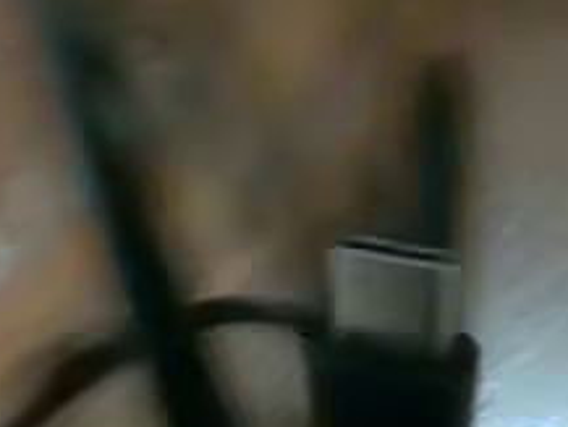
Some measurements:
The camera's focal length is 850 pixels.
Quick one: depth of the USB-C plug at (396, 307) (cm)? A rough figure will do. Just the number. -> 18
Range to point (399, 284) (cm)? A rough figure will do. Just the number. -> 17
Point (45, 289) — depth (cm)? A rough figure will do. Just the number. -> 20
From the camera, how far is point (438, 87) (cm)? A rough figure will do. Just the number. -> 16
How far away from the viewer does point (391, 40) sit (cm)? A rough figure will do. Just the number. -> 16
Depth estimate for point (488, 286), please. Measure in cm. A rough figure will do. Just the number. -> 17
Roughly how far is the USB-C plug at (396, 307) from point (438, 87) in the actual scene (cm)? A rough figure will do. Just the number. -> 5
